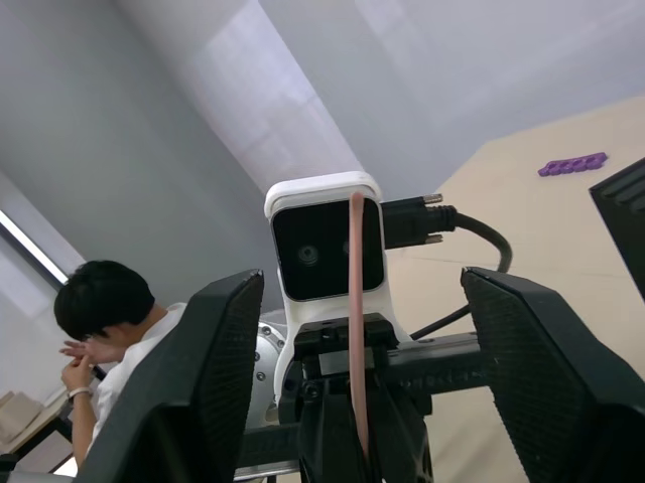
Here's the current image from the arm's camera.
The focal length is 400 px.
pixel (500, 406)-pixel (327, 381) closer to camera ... pixel (500, 406)
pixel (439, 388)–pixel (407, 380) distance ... 12 mm
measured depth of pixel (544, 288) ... 77 mm
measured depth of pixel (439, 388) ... 143 mm
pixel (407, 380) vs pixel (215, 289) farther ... pixel (407, 380)
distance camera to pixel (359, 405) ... 108 mm
